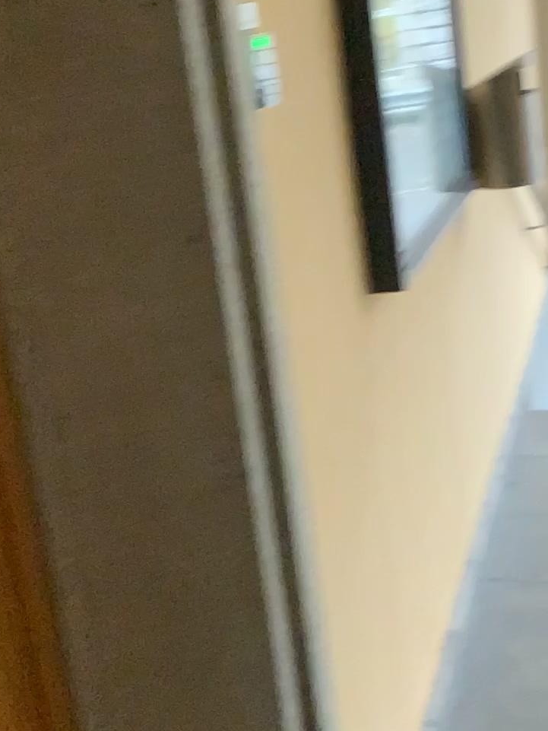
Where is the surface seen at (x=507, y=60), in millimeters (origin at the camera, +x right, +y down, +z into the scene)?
(568, -744, 2907)

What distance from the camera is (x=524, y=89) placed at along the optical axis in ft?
9.70

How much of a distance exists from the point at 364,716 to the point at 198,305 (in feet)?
2.76

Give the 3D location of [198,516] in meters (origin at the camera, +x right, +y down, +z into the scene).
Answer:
(-0.08, 0.16, 1.33)

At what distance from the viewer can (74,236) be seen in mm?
1246

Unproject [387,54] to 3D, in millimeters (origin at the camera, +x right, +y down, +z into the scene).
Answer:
(179, -493, 1899)

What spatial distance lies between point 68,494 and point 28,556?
8 cm

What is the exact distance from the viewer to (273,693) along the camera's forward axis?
139 centimetres

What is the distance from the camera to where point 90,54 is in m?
1.18

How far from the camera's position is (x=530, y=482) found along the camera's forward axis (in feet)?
10.8

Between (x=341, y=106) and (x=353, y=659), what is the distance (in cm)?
80

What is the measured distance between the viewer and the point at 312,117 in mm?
1647

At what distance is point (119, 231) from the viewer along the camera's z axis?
4.07ft

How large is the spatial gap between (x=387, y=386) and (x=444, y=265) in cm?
59

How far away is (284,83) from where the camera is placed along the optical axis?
61.3 inches

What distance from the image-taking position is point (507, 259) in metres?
3.25
